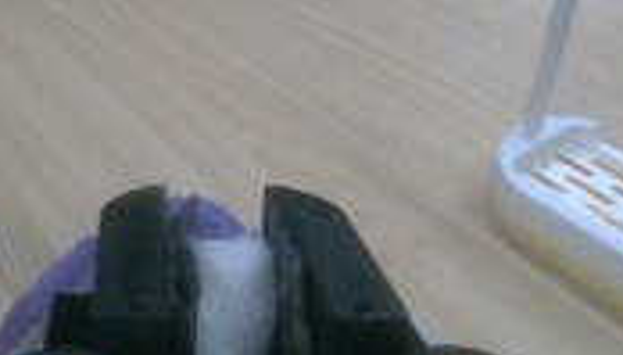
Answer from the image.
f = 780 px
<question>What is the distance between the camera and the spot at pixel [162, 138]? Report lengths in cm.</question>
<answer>The spot at pixel [162, 138] sits about 37.8 centimeters away.</answer>
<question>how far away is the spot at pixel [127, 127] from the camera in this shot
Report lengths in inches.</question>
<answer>The depth is 15.0 inches.</answer>
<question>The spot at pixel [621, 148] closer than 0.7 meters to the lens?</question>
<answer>Yes</answer>
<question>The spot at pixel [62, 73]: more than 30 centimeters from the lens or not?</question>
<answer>Yes</answer>
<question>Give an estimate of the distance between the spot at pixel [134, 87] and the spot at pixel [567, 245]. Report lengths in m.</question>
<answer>That's roughly 0.219 meters.</answer>
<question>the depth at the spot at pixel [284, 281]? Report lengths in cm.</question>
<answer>Estimated at 9.0 centimeters.</answer>
